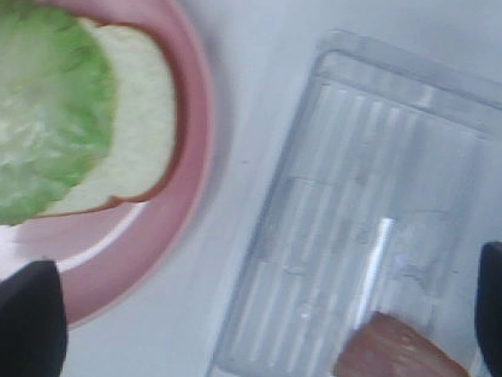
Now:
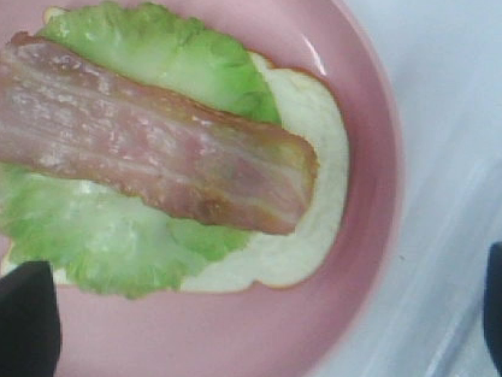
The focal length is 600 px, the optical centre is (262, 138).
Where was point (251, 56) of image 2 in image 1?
[78, 20]
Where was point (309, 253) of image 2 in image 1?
[155, 168]
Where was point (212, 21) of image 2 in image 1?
[48, 0]
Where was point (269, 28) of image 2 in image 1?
out of view
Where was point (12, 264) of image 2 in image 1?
out of view
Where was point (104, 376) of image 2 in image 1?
hidden
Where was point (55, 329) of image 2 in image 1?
on the gripper
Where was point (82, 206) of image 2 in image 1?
out of view
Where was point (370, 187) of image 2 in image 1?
[196, 108]
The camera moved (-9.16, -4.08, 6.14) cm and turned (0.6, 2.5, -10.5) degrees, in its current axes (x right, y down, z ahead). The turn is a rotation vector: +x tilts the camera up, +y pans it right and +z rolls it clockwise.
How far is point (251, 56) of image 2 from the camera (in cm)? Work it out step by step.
Same point in image 1: (78, 20)
Lens distortion: small
Without the rotation = (78, 20) rotated by (-0.6, -2.5, 10.5) degrees = (74, -9)
Shift in x = 74 - 251 = -177 px
Pixels from centre = 74 - 262 = -188 px
Depth = (focal length * move right - pixels from centre * move ahead) / shift = (600 * (-9.16) - (-188) * 6.14) / (-177) = (-5496 - (-1154.32)) / (-177) = -4341.68 / (-177) = 24.5 cm
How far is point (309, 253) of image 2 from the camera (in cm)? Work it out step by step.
Same point in image 1: (155, 168)
Lens distortion: small
Without the rotation = (155, 168) rotated by (-0.6, -2.5, 10.5) degrees = (124, 152)
Shift in x = 124 - 309 = -185 px
Pixels from centre = 124 - 262 = -138 px
Depth = (focal length * move right - pixels from centre * move ahead) / shift = (600 * (-9.16) - (-138) * 6.14) / (-185) = (-5496 - (-847.32)) / (-185) = -4648.68 / (-185) = 25.1 cm
